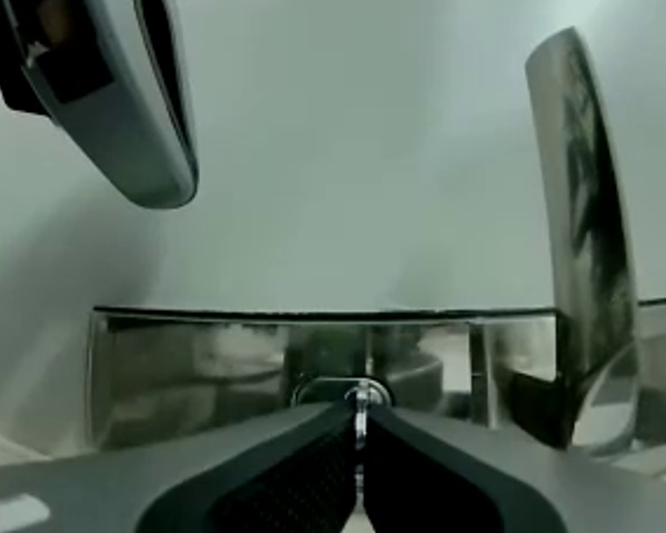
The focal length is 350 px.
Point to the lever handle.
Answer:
(585, 235)

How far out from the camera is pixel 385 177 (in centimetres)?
16.1

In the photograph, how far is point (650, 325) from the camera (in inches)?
5.06

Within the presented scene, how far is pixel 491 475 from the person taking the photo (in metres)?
0.070

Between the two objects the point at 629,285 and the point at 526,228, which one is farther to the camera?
the point at 526,228

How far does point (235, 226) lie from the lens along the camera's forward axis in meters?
0.168

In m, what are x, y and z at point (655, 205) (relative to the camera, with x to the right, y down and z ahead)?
(0.169, -0.029, 0.139)

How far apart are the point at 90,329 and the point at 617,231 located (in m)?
0.226

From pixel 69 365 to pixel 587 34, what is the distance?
356 mm

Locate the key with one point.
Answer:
(359, 407)

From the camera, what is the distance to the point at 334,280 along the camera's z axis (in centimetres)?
15.7

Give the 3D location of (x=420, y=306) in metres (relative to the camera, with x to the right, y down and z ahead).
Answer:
(0.038, 0.018, 0.151)

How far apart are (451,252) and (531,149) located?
70 mm

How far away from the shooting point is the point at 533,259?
14.6 cm

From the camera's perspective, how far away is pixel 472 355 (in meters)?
0.139

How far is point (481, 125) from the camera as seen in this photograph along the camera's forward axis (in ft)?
0.520

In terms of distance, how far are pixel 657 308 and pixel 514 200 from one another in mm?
91

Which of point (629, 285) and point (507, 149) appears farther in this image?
point (507, 149)

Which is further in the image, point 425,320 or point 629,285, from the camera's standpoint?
point 425,320

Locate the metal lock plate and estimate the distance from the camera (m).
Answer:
[184, 367], 0.154 m
